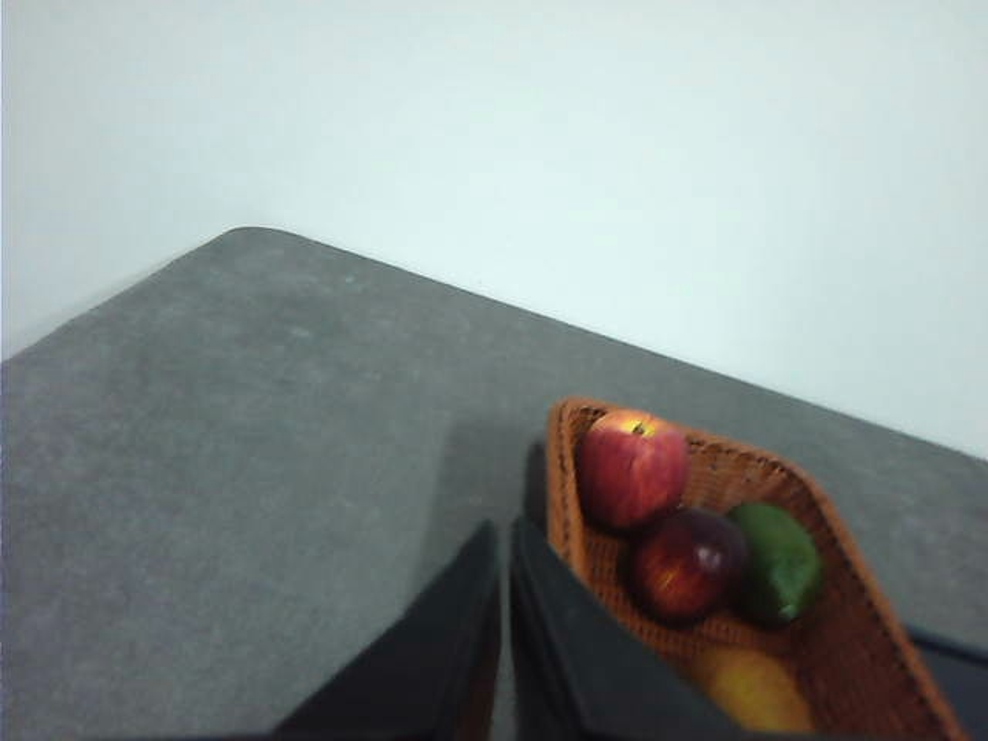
Which way, and how far, should the hand shift sideways to be centered on the red apple located at column 633, row 466? Answer: Right: 75 millimetres
Along the approach direction, how far must the gripper still advance to reach the green fruit located at column 783, row 575? Answer: 222 millimetres
In the photo, does the green fruit located at column 783, row 575 appear to the left of the hand? Answer: No
If I'm the end effector, what's the offset to the basket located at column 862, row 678 from my fingertips? Answer: Right: 181 millimetres, then down: 201 millimetres, then forward: 176 millimetres
find the forward offset of the red apple located at column 633, row 466 from the fingertips along the tool axis Answer: 264 millimetres
wrist cam says up or down from the gripper axis for the green fruit located at column 783, row 575? Answer: Down
